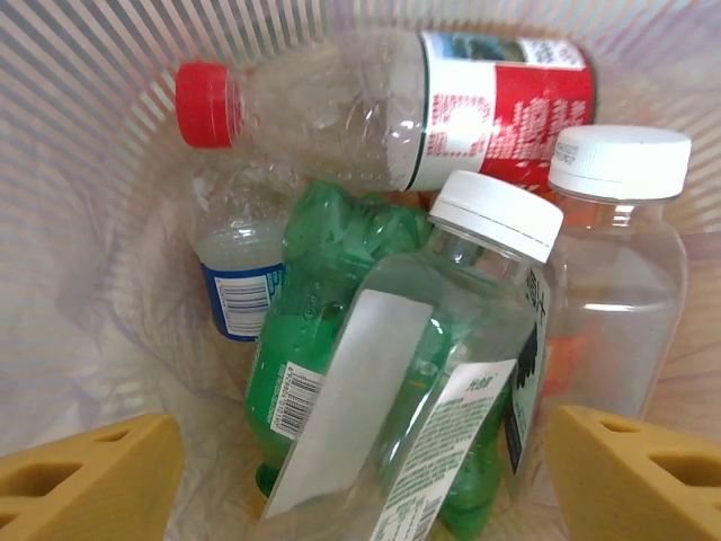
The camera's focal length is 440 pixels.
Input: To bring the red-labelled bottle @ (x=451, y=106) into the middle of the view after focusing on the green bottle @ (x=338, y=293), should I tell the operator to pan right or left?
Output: Right.
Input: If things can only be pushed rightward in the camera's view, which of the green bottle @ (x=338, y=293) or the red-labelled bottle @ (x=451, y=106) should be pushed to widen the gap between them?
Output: The red-labelled bottle.
